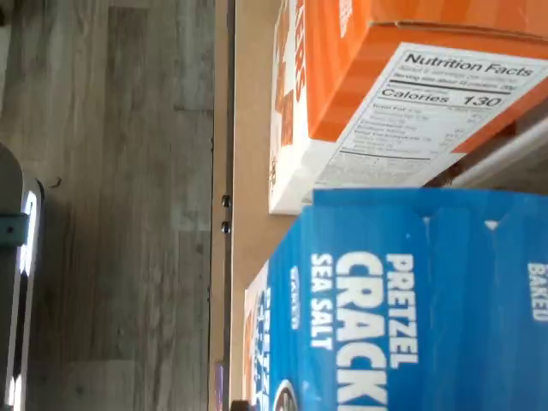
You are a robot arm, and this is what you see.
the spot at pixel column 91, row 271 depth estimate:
100.4 centimeters
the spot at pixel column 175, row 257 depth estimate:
103.4 centimeters
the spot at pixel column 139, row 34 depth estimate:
114.5 centimeters
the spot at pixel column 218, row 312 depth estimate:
94.7 centimeters
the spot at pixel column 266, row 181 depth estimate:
34.5 centimeters
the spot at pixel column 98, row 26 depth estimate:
113.5 centimeters
